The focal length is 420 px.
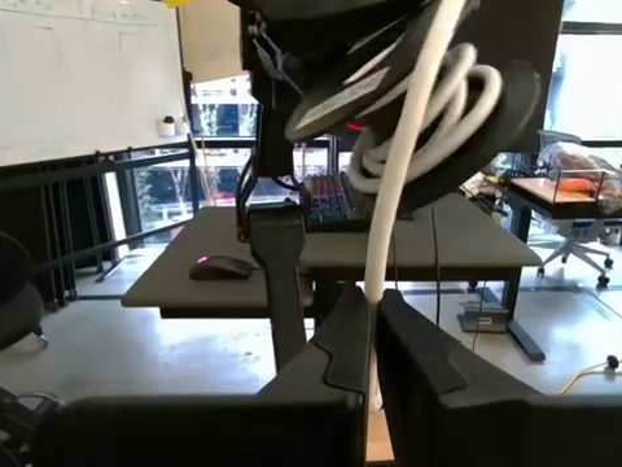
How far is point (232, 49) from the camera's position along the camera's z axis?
9.371 ft

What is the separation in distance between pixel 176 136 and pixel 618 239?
362.2 centimetres

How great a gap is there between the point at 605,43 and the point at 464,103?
12.920 ft

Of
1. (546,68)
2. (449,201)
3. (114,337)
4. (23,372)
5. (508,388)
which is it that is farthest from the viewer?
(546,68)

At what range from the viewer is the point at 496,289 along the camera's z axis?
2.596 m

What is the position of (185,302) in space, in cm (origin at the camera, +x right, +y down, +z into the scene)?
(-22.5, 12.5, 76.9)

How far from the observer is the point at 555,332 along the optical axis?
2.254 m

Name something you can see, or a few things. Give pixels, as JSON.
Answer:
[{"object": "cord", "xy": [391, 221]}]

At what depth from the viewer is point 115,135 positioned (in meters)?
2.507

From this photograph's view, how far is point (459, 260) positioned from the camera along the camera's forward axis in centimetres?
74.8

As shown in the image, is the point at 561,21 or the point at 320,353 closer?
the point at 320,353

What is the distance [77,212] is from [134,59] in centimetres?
97.9

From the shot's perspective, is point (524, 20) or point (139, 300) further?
point (524, 20)

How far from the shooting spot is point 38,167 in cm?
224.7

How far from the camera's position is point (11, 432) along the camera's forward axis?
17.45 inches

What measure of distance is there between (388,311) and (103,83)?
2718mm

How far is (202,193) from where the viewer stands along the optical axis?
10.233 ft

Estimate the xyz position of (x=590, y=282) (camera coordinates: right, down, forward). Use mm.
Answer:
(1956, 339, 2807)
